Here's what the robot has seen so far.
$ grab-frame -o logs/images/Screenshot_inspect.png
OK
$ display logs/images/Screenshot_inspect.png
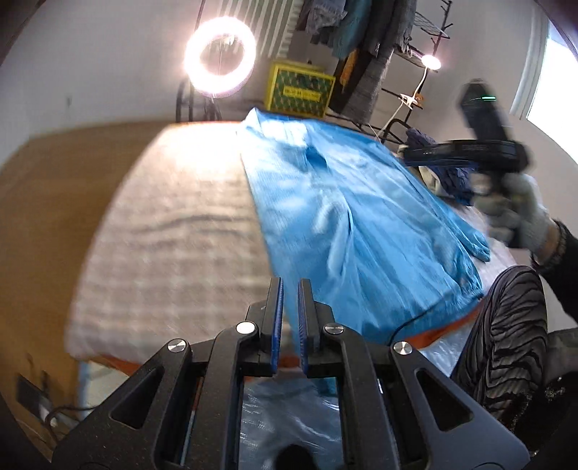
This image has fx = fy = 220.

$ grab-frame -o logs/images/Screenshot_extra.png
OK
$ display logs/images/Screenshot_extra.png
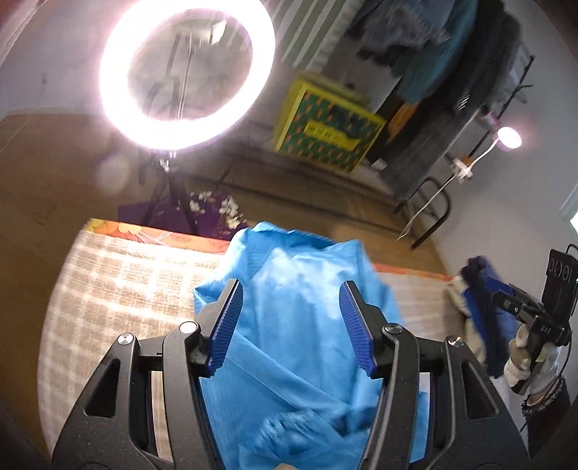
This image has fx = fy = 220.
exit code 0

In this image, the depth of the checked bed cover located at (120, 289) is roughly 23.4 centimeters.
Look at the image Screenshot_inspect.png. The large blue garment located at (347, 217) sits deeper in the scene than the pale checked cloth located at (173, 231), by 7.3 centimeters.
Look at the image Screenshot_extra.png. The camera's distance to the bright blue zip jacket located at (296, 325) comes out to 27.9 centimeters.
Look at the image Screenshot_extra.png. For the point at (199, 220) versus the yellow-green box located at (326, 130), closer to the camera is the point at (199, 220).
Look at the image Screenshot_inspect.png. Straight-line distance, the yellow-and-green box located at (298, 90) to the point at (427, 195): 88.6 centimeters.
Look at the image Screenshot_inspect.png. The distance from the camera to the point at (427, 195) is 53.0 centimeters.
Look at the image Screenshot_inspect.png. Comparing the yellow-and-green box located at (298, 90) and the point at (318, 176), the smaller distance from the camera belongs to the point at (318, 176).
